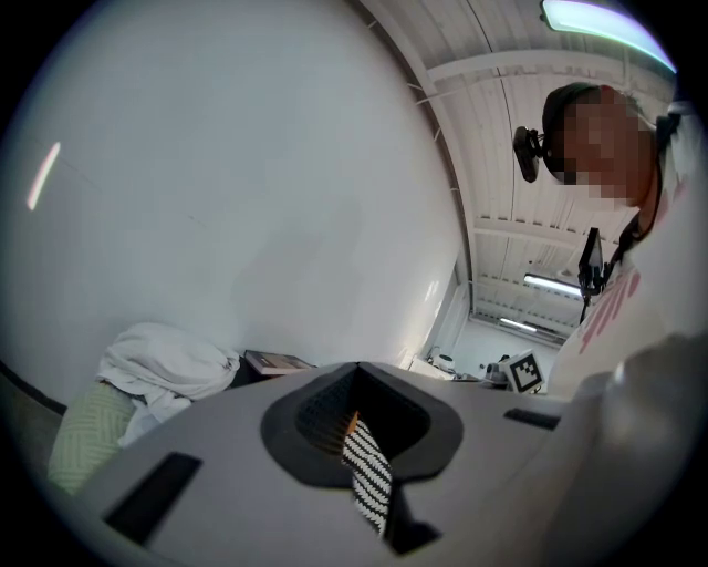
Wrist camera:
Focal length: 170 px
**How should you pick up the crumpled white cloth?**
Pinch a fold of it gently and lift slowly so that it doesn't snag or drag anything along.

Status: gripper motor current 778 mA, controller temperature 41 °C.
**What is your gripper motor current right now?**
778 mA

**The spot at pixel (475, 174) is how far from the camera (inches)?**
52.4

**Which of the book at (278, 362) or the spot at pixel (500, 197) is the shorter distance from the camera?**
book at (278, 362)

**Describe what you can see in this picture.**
A fisheye view shows a grey gripper with a black opening and a black-and-white patterned strip in it, a crumpled white cloth on a pale green patterned item and a book near a white wall, and a person in a cap with a device mounted on it to the right.

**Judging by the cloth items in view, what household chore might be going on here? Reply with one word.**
Tidying

